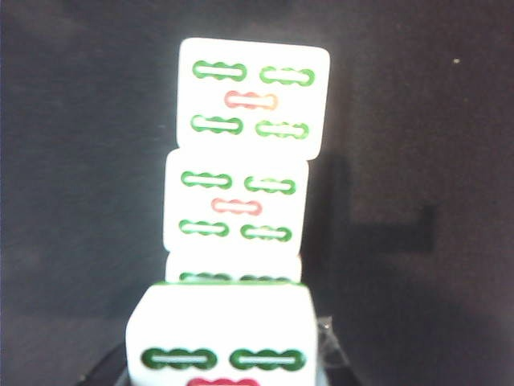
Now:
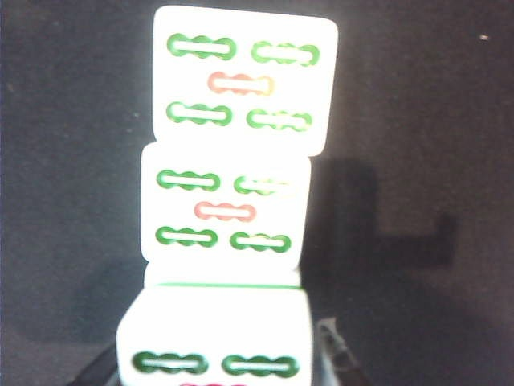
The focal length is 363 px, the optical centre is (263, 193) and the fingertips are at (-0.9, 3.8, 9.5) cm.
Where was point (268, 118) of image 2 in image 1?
[273, 128]
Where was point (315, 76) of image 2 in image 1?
[311, 94]
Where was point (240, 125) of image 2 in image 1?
[250, 134]
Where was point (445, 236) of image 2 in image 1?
[425, 227]
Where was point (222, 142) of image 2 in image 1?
[235, 148]
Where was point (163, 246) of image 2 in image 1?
[184, 236]
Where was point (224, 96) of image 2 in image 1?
[237, 110]
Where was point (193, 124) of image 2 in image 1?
[212, 133]
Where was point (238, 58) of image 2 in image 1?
[248, 79]
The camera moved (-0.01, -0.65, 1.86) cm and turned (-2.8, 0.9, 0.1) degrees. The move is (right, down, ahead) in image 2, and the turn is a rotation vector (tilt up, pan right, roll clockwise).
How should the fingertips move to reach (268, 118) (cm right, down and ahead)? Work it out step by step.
In image 1: (273, 128)
Lens distortion: small
Corrected for the turn = (273, 128) rotated by (2.8, -0.9, -0.1) degrees = (267, 110)
Shift in y = 110 - 118 = -8 px, too small to triangulate
Depth by eye ≈ 9.3 cm
Right of the camera = (x - centre x) * depth / focal length = (268 - 263) * 9.3 / 363 = 0.1 cm
Down from the camera = (y - centre y) * depth / focal length = (118 - 193) * 9.3 / 363 = -1.9 cm
Offset = (right, down, depth) - fingertips = (0.1, -1.9, 9.3) - (-0.9, 3.8, 9.5) = (1.0, -5.7, -0.2) cm
If I closed now, would that point be between the fingertips? no
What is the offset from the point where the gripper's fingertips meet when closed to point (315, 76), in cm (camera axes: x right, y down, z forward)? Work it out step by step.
In image 1: (311, 94)
Lens distortion: small
Corrected for the turn = (311, 94) rotated by (2.8, -0.9, -0.1) degrees = (306, 75)
Shift in x = 306 - 315 = -9 px, too small to triangulate
Depth by eye ≈ 9.1 cm
Right of the camera = (x - centre x) * depth / focal length = (315 - 263) * 9.1 / 363 = 1.3 cm
Down from the camera = (y - centre y) * depth / focal length = (76 - 193) * 9.1 / 363 = -2.9 cm
Offset = (right, down, depth) - fingertips = (1.3, -2.9, 9.1) - (-0.9, 3.8, 9.5) = (2.2, -6.7, -0.4) cm
If I closed now, would that point be between the fingertips? no
